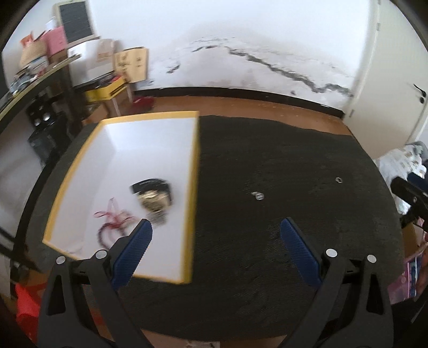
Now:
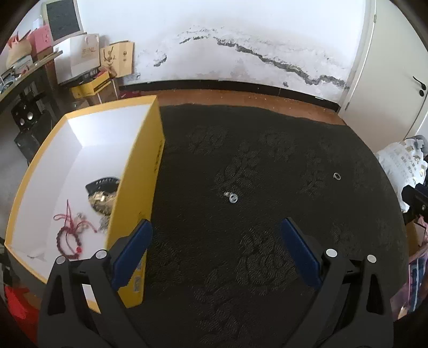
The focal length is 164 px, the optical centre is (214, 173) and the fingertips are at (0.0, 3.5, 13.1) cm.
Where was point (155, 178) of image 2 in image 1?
[196, 182]
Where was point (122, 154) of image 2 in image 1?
[165, 160]
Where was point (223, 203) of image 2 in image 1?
[251, 201]
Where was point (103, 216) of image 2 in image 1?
[150, 212]
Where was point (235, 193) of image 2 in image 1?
[260, 192]
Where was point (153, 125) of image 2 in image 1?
[197, 136]
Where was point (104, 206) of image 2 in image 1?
[153, 203]
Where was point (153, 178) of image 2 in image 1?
[194, 181]
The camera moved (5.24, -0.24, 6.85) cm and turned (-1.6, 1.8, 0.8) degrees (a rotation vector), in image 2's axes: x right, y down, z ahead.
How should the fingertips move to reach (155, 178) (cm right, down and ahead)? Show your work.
In image 1: (196, 182)
Lens distortion: too large to triangulate
Depth ≈ 25.9 cm
Right of the camera ≈ -9.8 cm
Down from the camera ≈ 1.0 cm
Offset = (right, down, depth) − fingertips = (-9.8, 1.0, 25.9) − (0.0, 3.5, 13.1) = (-9.8, -2.5, 12.8) cm
Between the fingers? no
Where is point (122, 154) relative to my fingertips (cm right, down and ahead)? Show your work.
In image 1: (165, 160)
Lens distortion: too large to triangulate
Depth ≈ 29.9 cm
Right of the camera ≈ -18.9 cm
Down from the camera ≈ -3.8 cm
Offset = (right, down, depth) − fingertips = (-18.9, -3.8, 29.9) − (0.0, 3.5, 13.1) = (-18.9, -7.3, 16.8) cm
Between the fingers? no
